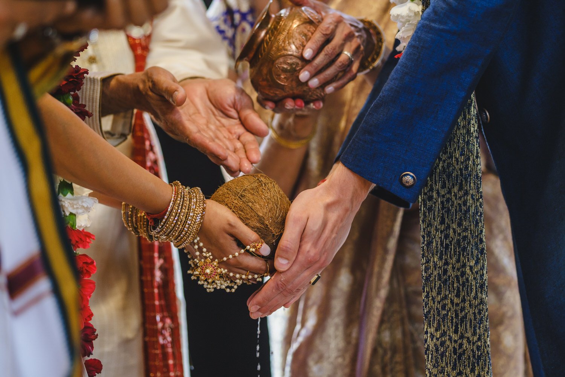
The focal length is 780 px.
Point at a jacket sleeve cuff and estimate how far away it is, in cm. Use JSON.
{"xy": [93, 105], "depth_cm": 101.8}
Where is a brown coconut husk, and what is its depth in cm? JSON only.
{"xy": [256, 206], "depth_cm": 89.2}
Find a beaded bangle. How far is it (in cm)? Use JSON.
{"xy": [287, 141], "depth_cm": 121.8}
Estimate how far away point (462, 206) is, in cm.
88.1
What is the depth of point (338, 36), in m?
1.02
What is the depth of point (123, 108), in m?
1.08
